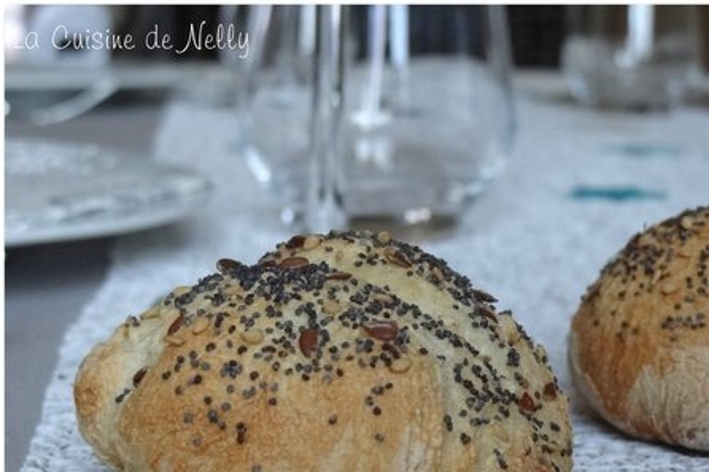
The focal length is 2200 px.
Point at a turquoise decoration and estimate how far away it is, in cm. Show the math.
Location: (616, 193)
Opposite edges: (571, 193), (663, 194)
Apparent size = √((663 - 571)² + (194 - 193)²) = 92 px
Real size ≈ 3.8 cm
Distance from the camera = focal length × real size / apparent size = 2200 × 3.8 / 92 = 90.9 cm
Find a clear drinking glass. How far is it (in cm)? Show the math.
Location: (375, 110)
Opposite edges: (245, 119), (509, 100)
Apparent size = √((509 - 245)² + (119 - 100)²) = 265 px
Real size ≈ 10.1 cm
Distance from the camera = focal length × real size / apparent size = 2200 × 10.1 / 265 = 83.8 cm
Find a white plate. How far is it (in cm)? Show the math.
Location: (89, 193)
Opposite edges: (5, 193), (209, 189)
Apparent size = √((209 - 5)² + (193 - 189)²) = 204 px
Real size ≈ 7.1 cm
Distance from the camera = focal length × real size / apparent size = 2200 × 7.1 / 204 = 76.6 cm
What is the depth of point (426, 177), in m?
0.854
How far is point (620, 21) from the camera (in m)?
1.199
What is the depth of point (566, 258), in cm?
78.3
